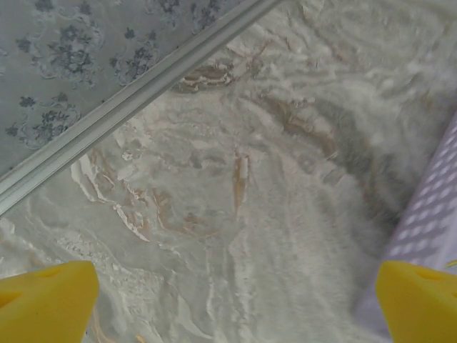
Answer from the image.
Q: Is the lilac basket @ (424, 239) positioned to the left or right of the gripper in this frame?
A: right
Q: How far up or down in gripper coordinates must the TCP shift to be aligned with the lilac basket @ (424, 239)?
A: down 0.044m
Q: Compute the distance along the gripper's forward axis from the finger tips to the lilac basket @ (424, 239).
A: 0.074m
